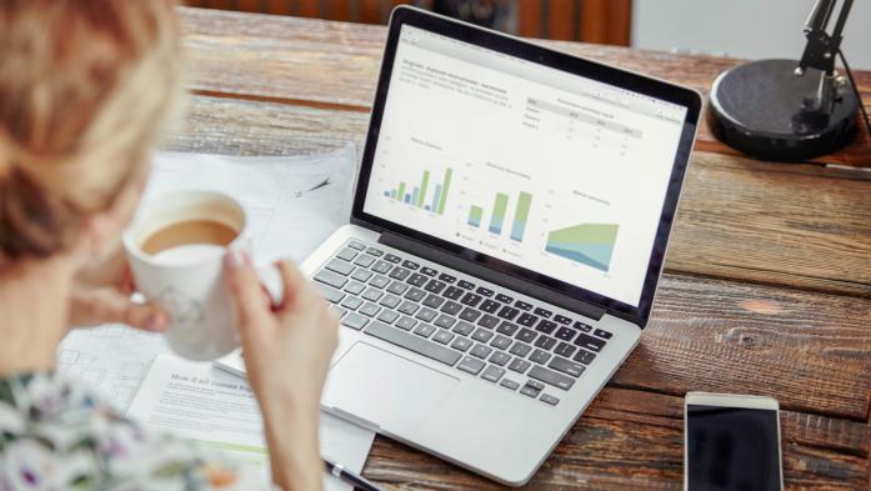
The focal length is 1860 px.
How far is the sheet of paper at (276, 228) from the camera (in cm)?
182.5
